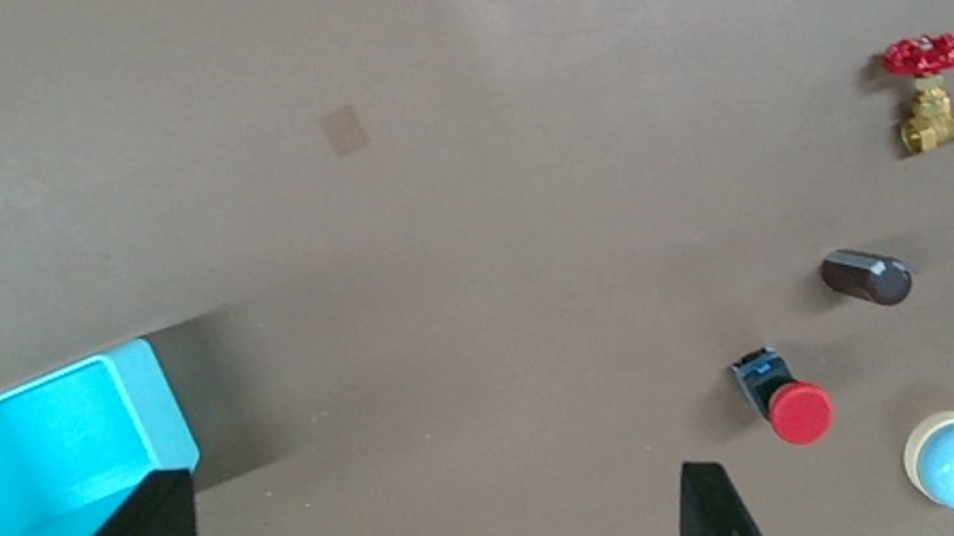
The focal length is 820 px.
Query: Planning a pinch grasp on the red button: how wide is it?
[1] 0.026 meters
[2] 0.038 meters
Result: 2
